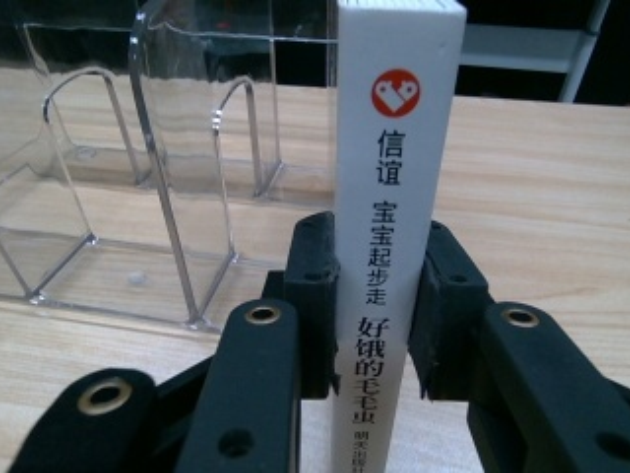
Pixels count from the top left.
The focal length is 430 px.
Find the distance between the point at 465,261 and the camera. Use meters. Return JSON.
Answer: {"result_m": 0.081}
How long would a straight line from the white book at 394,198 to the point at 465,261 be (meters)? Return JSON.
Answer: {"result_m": 0.021}
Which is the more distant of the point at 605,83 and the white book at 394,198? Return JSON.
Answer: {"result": "point at 605,83"}
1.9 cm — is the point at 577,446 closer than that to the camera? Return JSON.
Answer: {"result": false}
